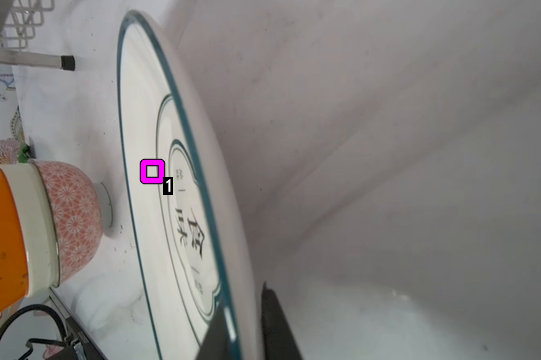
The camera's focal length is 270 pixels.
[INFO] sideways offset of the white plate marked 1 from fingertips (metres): 0.06 to the left
